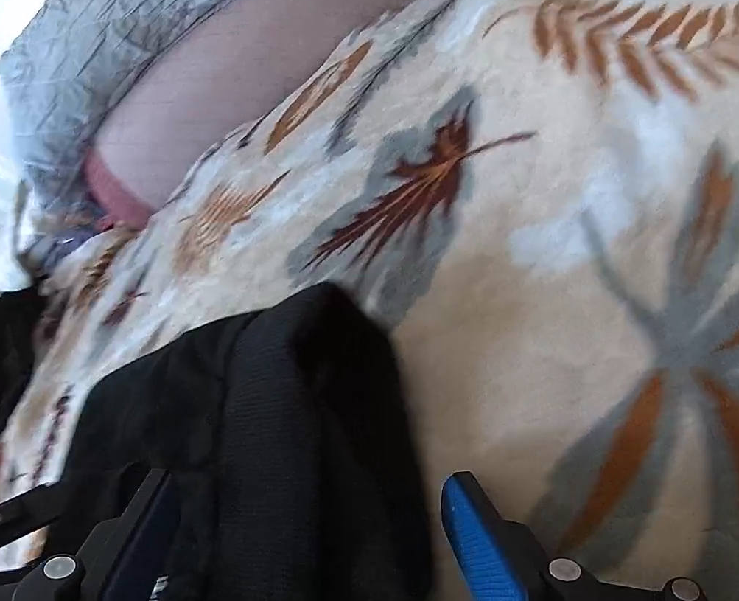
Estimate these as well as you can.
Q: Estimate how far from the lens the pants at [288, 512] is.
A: Looks like 11.0 cm.
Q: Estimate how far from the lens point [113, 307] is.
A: Looks like 49.6 cm.
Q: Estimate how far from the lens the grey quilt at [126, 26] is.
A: Looks like 48.9 cm.
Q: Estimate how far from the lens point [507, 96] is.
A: Looks like 21.0 cm.
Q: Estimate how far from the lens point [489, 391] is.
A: Looks like 13.2 cm.
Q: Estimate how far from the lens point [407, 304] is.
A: Looks like 18.1 cm.
